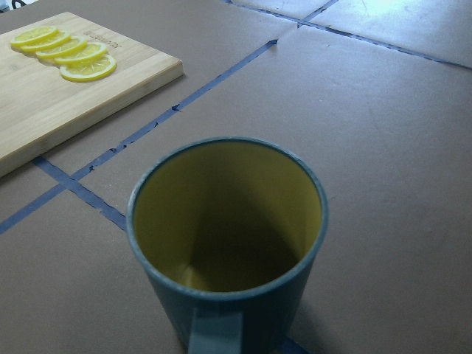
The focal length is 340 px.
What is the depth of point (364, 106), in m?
0.350
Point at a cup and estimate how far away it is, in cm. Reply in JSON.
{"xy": [226, 217], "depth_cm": 20.5}
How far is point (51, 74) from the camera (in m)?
0.371
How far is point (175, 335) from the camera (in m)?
0.197
